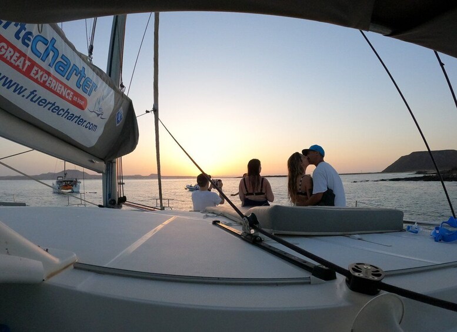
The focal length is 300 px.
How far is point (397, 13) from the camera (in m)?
1.46
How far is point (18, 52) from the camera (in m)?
2.37
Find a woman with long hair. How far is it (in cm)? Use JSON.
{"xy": [298, 179], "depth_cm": 433.9}
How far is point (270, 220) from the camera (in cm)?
233.3
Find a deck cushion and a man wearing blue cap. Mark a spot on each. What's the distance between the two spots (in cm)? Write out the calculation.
Deck cushion: at (320, 219), depth ≈ 240.6 cm
Man wearing blue cap: at (324, 180), depth ≈ 369.0 cm
Gap in the image plane ≈ 51.9 cm
Depth gap = 369.0 - 240.6 = 128.4 cm
Total distance = sqrt(gap in the image plane^2 + depth gap^2) = sqrt(51.9^2 + 128.4^2) = 138.5 cm
